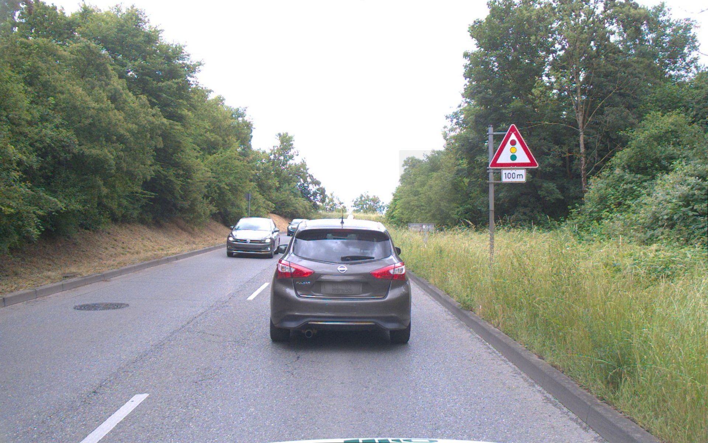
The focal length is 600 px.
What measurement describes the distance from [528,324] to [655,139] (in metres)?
19.0

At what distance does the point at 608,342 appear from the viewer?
5033 millimetres

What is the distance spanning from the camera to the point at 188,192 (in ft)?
99.6

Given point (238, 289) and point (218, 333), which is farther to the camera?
point (238, 289)

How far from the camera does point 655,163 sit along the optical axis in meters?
22.3

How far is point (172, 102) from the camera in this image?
26005mm

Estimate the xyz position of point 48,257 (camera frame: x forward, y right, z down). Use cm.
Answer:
(1498, -782, 96)

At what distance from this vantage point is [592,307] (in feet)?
19.1

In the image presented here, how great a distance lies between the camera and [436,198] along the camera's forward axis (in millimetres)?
22290

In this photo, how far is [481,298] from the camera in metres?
9.12

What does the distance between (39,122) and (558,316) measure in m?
12.5

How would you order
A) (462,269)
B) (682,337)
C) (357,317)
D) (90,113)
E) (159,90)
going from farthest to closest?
1. (159,90)
2. (90,113)
3. (462,269)
4. (357,317)
5. (682,337)

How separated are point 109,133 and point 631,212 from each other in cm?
1646

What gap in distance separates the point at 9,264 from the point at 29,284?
88.2 inches

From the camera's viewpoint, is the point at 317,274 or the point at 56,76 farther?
the point at 56,76

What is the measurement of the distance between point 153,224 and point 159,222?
543 millimetres

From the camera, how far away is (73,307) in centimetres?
983

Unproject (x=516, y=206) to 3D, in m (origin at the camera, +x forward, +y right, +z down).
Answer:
(31.82, 8.35, -0.56)

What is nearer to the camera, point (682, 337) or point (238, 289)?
point (682, 337)

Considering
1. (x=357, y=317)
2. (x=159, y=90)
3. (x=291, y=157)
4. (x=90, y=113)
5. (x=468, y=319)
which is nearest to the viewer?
(x=357, y=317)

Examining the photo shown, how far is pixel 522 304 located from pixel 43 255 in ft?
40.9

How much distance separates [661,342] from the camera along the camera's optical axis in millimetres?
4793

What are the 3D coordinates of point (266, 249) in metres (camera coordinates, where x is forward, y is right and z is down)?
(22.55, -3.53, 1.12)
